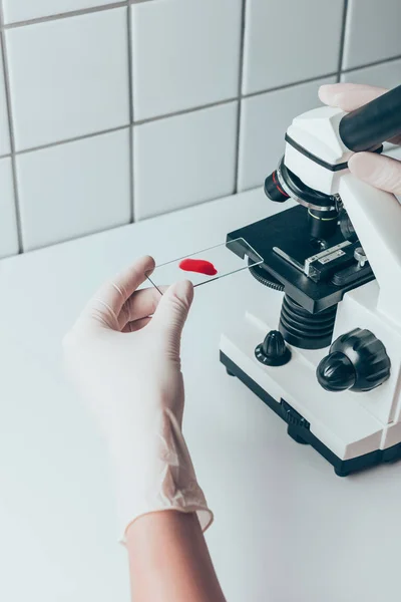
From one end to the other, the glass microscope slide at x=206, y=265 is roughly 0.07 m.
The width across the glass microscope slide at x=206, y=265 works out to 0.02 m.
